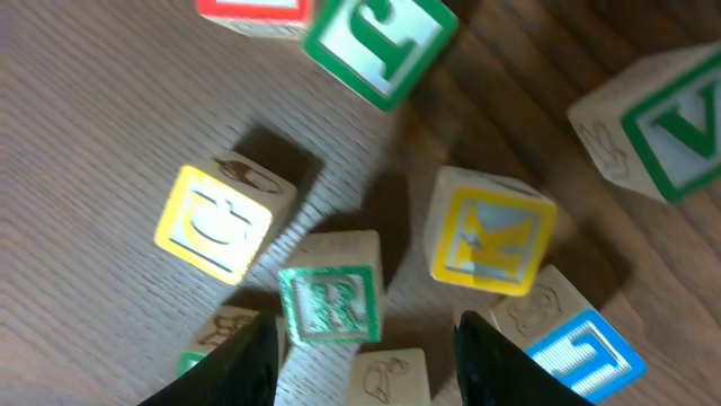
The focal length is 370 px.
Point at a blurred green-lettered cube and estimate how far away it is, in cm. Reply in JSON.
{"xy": [330, 303], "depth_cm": 11.6}
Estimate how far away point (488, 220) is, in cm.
10.3
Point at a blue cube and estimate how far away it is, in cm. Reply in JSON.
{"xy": [586, 355], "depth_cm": 11.3}
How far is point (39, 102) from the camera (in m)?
0.137
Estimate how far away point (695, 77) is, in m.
0.090
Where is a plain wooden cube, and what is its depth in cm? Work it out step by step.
Position in the image: (388, 378)
Endpoints: (349, 376), (427, 376)
Size in the image = 427 - 349 = 78 px
Physical size ≈ 3.0 cm
Depth = focal length * physical size / size in the image = 370 * 3.0 / 78 = 14.2 cm
